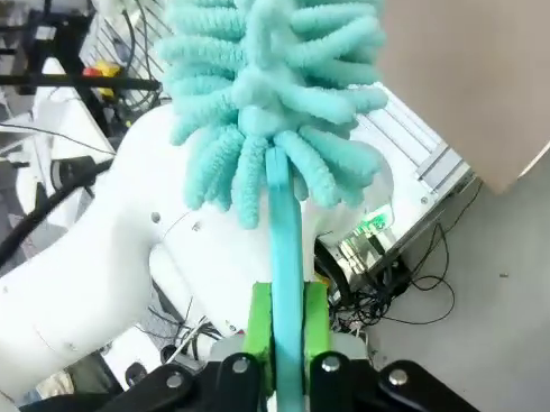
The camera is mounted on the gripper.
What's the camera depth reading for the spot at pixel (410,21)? 0.448 m
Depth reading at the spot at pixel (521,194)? 1.118 m
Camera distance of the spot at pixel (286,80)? 0.106 m
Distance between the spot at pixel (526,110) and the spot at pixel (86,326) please 0.506 m
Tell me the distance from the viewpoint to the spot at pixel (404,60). 0.462 m
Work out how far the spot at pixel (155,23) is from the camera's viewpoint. 0.910 m
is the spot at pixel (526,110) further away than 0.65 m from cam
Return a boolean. false
